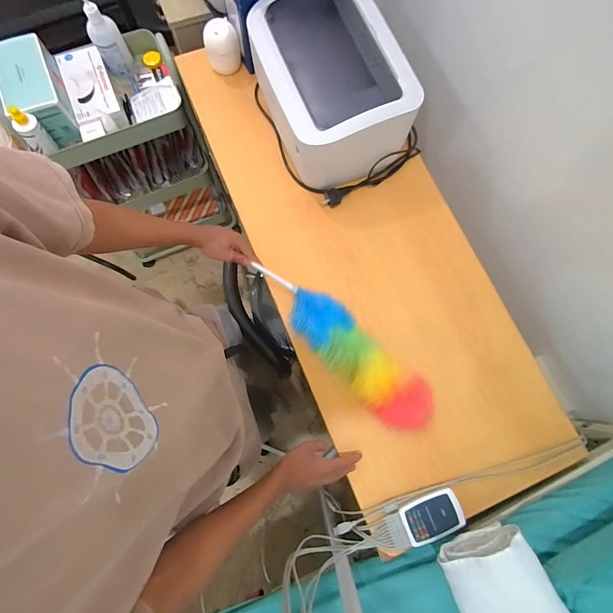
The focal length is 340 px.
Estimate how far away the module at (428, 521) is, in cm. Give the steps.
Edge pixels: (404, 529), (460, 505)
True span ≈ 10.8 cm
Span in pixels = √((460 - 404)² + (529 - 505)²) = 61 px
Depth = focal length × true span / span in pixels = 340 × 10.8 / 61 = 60.2 cm
